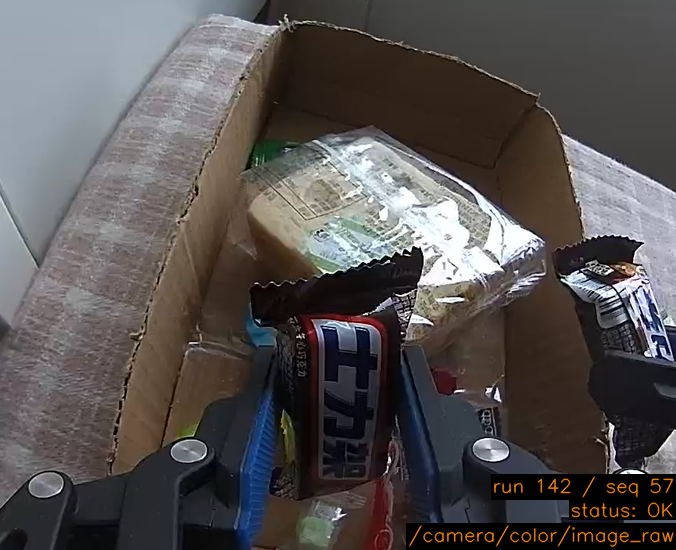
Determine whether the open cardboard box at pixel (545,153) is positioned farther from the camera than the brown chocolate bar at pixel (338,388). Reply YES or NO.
YES
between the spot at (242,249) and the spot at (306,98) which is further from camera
The spot at (306,98)
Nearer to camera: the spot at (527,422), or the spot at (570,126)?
The spot at (527,422)
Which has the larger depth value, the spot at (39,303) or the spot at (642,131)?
The spot at (642,131)
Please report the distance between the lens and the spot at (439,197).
~7.7 inches
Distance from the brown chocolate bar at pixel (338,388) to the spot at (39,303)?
~6.5 inches
